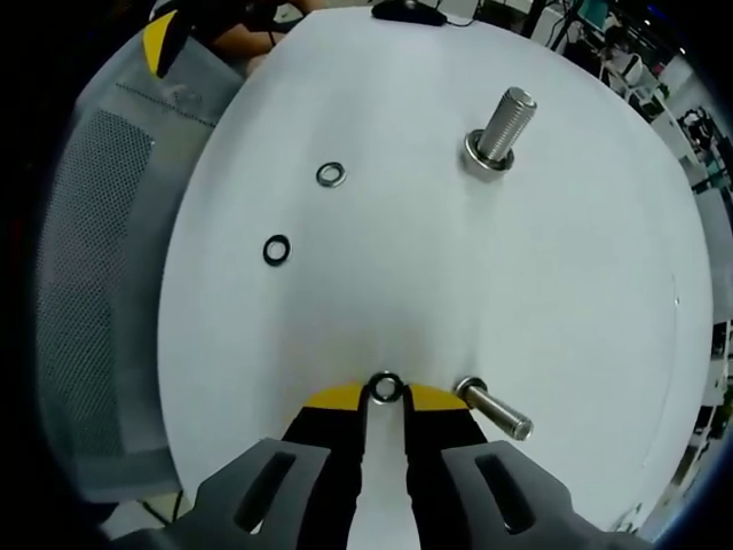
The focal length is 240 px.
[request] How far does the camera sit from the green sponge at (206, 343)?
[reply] Green sponge not visible
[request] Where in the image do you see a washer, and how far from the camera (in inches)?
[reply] (386, 389), 4.8 inches
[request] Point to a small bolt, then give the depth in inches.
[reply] (495, 410), 3.3 inches
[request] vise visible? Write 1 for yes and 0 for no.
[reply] 0
